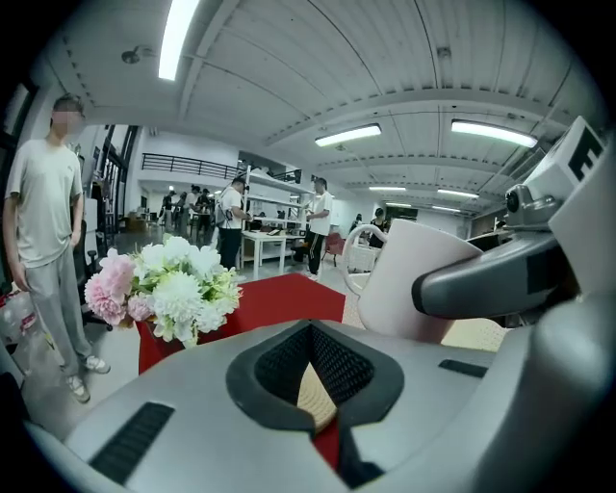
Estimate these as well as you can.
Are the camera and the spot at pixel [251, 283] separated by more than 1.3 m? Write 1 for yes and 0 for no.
0
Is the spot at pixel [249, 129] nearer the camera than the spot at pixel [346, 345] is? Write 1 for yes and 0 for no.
0
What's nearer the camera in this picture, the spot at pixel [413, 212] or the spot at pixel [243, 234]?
the spot at pixel [243, 234]
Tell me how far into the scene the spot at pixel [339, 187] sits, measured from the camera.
4.92 m
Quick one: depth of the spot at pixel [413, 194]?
4.55 m
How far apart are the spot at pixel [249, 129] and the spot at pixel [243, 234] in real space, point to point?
2.30 m
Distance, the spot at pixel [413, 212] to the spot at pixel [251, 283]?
6.10 m
